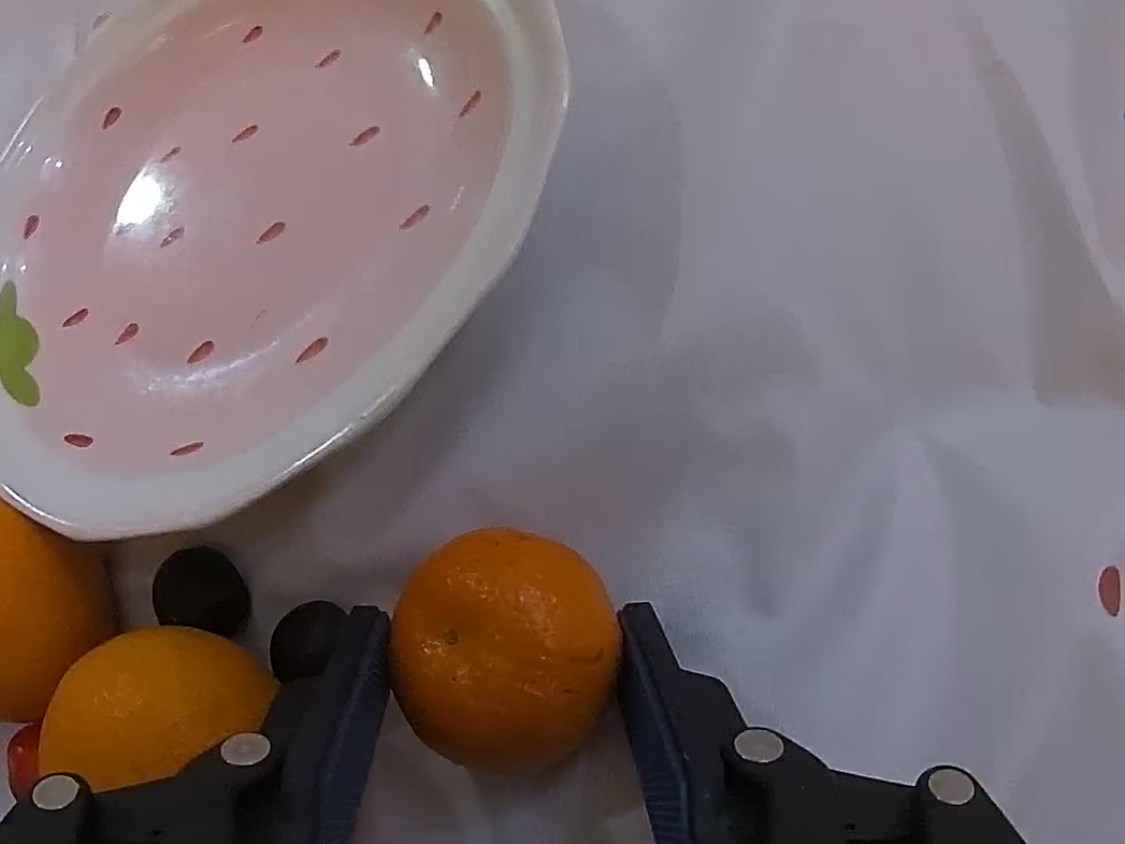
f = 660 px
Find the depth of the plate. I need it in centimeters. 12.7 cm
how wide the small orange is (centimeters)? 3.9 cm
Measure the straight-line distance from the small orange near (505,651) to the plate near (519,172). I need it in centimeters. 9.3 cm
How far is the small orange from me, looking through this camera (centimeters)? 10.1 cm
